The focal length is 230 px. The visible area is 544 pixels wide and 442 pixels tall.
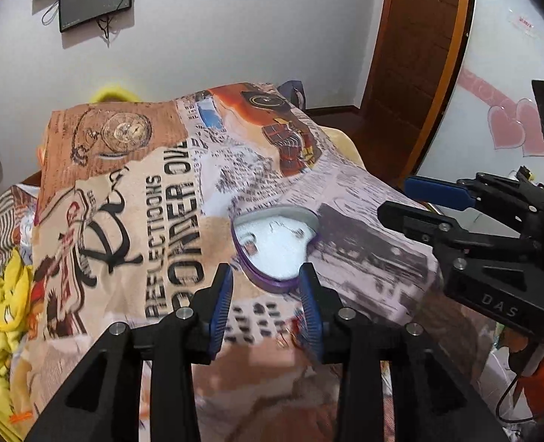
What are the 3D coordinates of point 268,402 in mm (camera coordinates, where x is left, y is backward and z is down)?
(2, -140, 145)

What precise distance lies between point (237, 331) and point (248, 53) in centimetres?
150.9

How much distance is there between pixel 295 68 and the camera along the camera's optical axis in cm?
140.8

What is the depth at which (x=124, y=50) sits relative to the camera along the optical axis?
758mm

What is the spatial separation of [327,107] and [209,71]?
116.0 centimetres

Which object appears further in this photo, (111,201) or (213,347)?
(111,201)

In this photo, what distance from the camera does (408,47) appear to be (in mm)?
1180

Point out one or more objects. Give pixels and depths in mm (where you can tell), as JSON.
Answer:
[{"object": "earring", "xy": [296, 233], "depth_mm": 255}, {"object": "wooden door", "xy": [415, 64], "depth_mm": 1214}, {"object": "ring", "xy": [249, 247]}, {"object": "purple heart-shaped box", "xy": [266, 281], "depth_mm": 220}, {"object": "bedspread", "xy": [135, 214], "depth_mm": 262}]

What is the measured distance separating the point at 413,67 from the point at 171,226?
198.7 centimetres

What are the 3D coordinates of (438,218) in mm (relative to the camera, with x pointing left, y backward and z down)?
(-93, -103, 0)

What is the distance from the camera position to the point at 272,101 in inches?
25.11

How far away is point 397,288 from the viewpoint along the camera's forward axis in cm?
22.3

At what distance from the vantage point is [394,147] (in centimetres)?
171.4

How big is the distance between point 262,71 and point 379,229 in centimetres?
145.1

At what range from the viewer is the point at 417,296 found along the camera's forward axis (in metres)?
0.214

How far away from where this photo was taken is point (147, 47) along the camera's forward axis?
2.708 ft

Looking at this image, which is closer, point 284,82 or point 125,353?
point 125,353

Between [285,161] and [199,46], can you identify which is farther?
[199,46]
